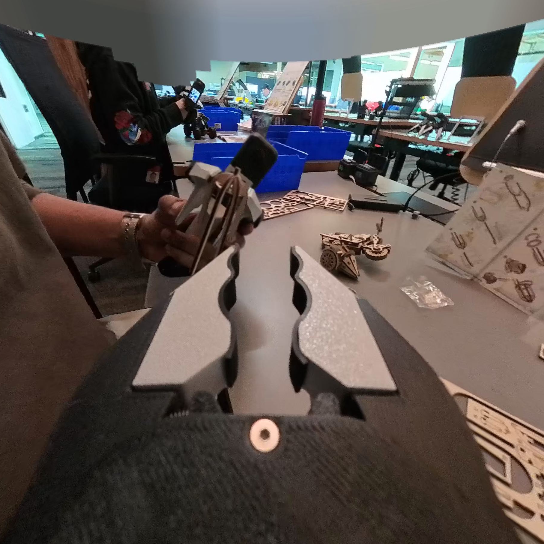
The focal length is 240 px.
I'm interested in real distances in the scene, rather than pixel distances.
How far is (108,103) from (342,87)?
2.52 m

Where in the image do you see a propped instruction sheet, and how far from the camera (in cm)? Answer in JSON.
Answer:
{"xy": [507, 239], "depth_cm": 38.3}

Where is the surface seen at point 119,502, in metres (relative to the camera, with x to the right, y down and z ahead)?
(-0.026, 0.039, 0.041)

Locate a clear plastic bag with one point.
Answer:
(426, 292)

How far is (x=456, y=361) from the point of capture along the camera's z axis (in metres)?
0.28

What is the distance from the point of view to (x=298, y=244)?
1.557 feet

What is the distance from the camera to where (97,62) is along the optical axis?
87.4 cm

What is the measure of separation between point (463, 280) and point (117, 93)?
125.7 cm

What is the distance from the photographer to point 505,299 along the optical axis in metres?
0.37

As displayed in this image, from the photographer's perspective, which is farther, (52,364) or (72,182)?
(72,182)

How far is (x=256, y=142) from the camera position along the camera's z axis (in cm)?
29.4

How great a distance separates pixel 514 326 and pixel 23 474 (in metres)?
0.51

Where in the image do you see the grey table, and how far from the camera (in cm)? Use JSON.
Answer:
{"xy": [289, 223], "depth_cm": 54.8}

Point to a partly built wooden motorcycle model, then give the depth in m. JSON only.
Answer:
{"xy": [352, 249], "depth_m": 0.431}

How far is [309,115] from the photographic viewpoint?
301.5 centimetres

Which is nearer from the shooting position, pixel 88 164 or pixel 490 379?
pixel 490 379

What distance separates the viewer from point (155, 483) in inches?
1.71

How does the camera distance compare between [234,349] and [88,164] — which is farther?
[88,164]

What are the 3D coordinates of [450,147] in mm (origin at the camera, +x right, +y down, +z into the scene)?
(1200, -841, 1658)

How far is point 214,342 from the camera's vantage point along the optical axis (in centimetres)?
7.5

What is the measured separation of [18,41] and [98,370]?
1.44m
